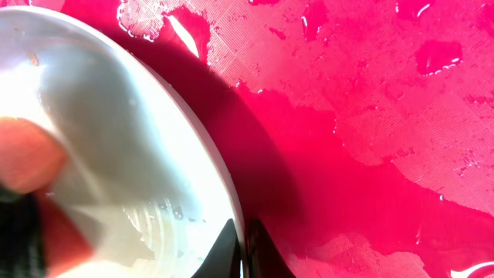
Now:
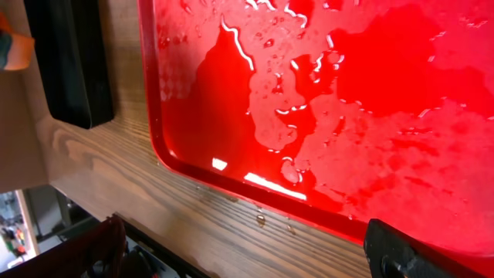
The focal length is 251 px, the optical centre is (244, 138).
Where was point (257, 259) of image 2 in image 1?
out of view
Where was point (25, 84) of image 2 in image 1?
out of view
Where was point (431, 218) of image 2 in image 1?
out of view
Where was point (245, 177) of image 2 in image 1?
out of view
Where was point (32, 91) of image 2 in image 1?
out of view
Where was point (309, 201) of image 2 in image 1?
out of view
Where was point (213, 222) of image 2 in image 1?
out of view
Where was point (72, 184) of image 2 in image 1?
out of view
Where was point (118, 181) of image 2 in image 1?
out of view
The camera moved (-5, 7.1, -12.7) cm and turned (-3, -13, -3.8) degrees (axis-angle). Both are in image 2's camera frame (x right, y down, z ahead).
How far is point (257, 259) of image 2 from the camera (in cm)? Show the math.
Same point in image 1: out of view, so can't triangulate
Estimated depth ≈ 33.0 cm
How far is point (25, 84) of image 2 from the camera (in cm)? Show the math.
Same point in image 1: out of view, so can't triangulate
Estimated depth ≈ 66.2 cm
